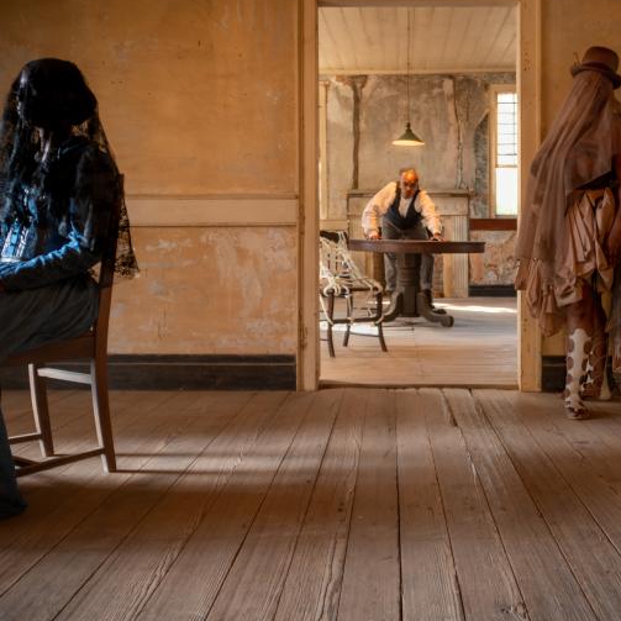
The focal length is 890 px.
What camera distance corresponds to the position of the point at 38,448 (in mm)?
3508

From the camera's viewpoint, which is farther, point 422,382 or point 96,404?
point 422,382

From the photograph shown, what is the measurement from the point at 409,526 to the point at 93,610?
97 centimetres

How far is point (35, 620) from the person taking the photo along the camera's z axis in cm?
183

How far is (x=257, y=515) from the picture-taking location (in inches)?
103

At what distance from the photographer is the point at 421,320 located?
9371 mm

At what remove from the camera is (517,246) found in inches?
171

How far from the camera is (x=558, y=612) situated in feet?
6.20

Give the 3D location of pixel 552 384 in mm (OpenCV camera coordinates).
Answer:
(1337, 410, 4955)

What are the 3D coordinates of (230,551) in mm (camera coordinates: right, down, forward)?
(-207, 621, 2292)

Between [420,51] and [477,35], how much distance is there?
987 millimetres

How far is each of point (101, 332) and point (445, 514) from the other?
4.23ft

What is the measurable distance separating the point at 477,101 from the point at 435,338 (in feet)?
21.0

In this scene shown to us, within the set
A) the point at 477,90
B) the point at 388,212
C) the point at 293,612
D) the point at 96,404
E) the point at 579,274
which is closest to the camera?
the point at 293,612

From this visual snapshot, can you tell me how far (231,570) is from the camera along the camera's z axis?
2144 millimetres

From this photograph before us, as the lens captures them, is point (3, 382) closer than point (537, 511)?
No

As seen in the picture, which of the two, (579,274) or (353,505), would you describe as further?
(579,274)

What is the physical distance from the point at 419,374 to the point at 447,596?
366 centimetres

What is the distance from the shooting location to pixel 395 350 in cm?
696

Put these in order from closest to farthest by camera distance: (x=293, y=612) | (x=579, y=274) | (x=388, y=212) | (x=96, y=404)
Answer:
(x=293, y=612), (x=96, y=404), (x=579, y=274), (x=388, y=212)

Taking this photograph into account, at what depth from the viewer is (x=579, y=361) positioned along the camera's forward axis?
166 inches

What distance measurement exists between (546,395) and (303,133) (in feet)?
6.45

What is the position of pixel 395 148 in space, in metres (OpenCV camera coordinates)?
(1.24, -2.36, 13.06)
